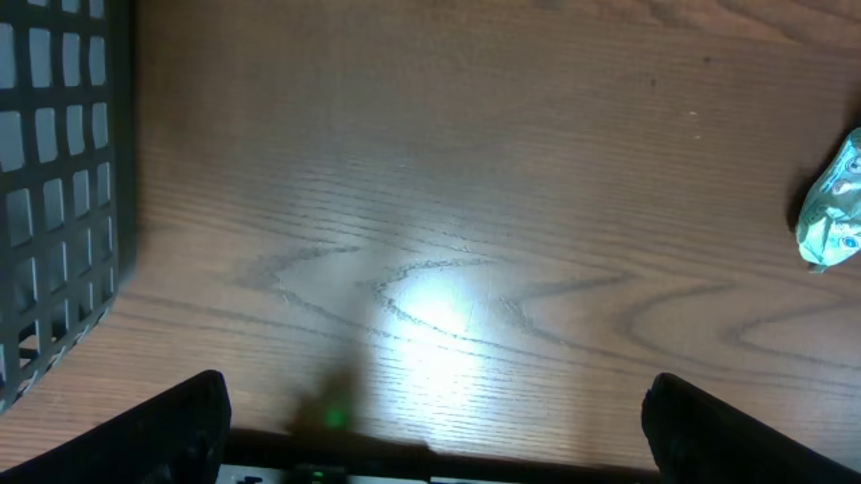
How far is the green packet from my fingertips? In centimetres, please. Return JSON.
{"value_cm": 35}

